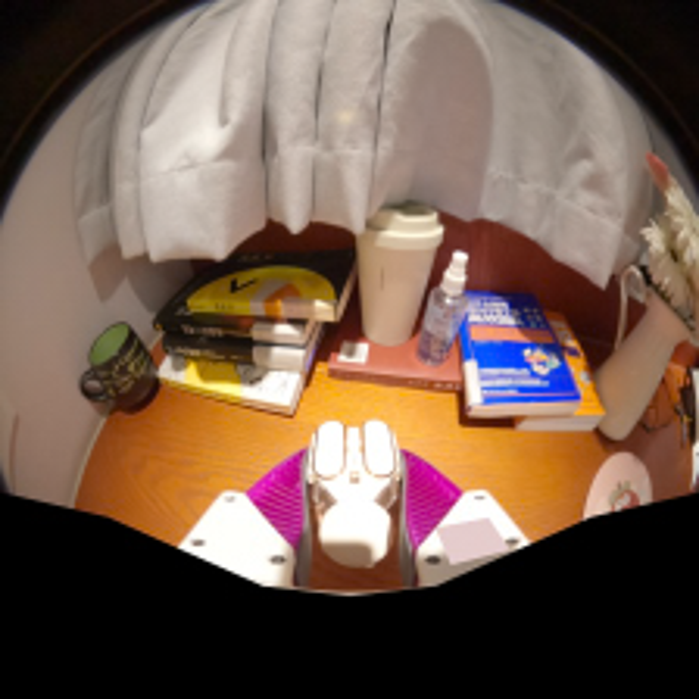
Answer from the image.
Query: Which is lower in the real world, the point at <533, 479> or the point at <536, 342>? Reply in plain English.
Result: The point at <533, 479> is lower.
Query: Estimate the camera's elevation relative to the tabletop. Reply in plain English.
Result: The camera is at 0.259 m.
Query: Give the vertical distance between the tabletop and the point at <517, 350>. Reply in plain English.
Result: Its height is 0.055 m.
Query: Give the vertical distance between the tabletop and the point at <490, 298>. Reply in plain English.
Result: Its height is 0.055 m.
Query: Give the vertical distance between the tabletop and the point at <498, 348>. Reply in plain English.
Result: Its height is 0.052 m.
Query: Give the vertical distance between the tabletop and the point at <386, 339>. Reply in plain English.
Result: It's 0.035 m up.
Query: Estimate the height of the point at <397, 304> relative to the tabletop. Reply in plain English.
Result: It's 0.091 m up.
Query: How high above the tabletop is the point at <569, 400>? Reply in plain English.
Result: Its height is 0.060 m.
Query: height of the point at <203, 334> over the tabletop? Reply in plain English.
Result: Its height is 0.059 m.
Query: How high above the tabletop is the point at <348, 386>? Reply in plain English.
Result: Its height is 0.000 m.
